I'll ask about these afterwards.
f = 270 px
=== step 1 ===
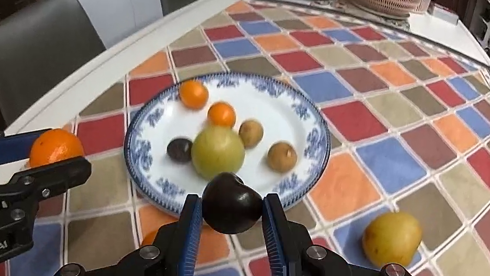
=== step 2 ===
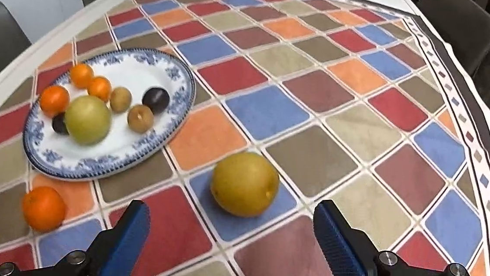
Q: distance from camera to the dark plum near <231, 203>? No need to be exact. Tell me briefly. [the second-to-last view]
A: 12 centimetres, roughly.
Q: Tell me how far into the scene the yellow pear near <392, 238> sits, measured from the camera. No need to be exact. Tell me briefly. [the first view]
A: Roughly 16 centimetres.
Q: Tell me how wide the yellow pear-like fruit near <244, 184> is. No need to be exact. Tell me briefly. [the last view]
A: The yellow pear-like fruit near <244, 184>: about 5 centimetres.
